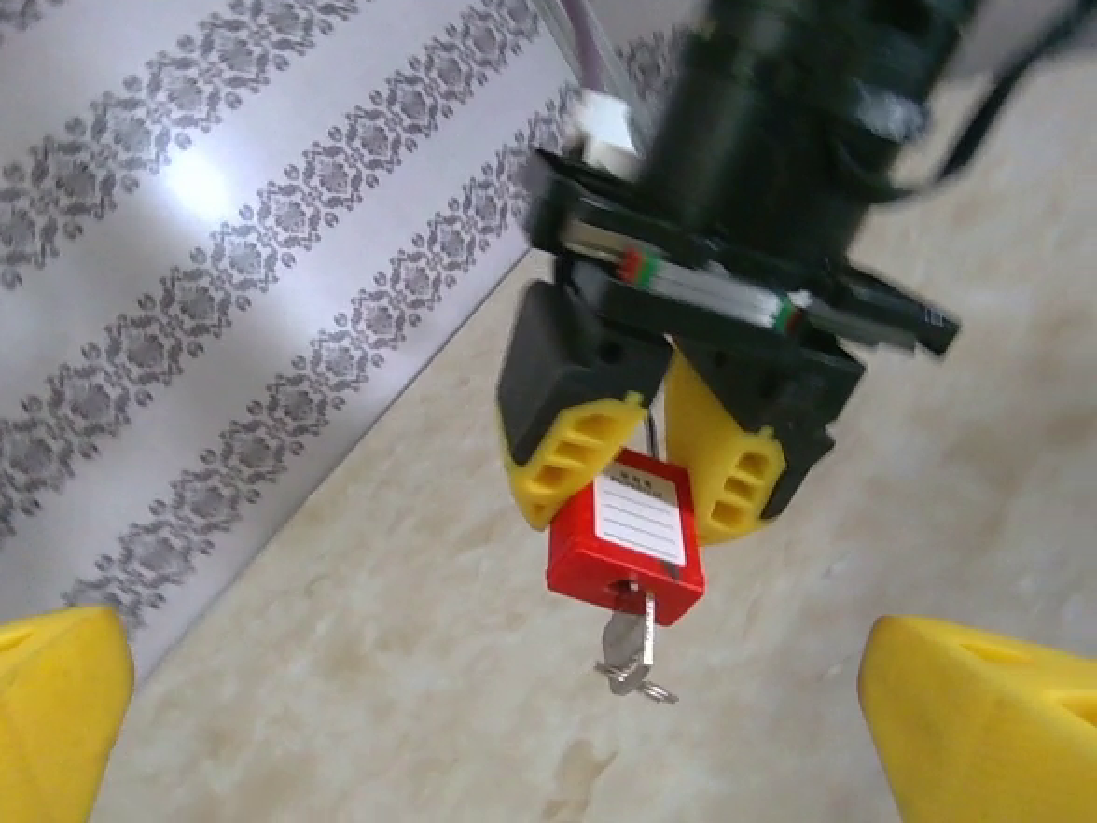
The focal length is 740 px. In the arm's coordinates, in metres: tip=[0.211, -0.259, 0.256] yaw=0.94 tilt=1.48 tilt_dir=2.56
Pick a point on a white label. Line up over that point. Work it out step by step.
White label: pixel (638, 516)
Where the gripper would land: below the image
Gap right in the image ≈ 0.005 m
Gap up in the image ≈ 0.090 m
Image right, in the arm's axes = (cos(yaw), sin(yaw)) = (cos(0.94), sin(0.94)) = (0.590, 0.808)
Image up, in the arm's axes = (-sin(yaw), cos(yaw)) = (-0.808, 0.590)
Move = gap right * image right + gap up * image up = 0.005 * (0.590, 0.808) + 0.090 * (-0.808, 0.590) = (-0.070, 0.057) m
Target = tip + move = (0.211, -0.259) + (-0.070, 0.057) = (0.141, -0.202) m
Distance to move = sqrt((-0.070)^2 + 0.057^2) = 0.090 m
Lined up before moving (within 0.02 m)? 0.090 >= 0.02, so no
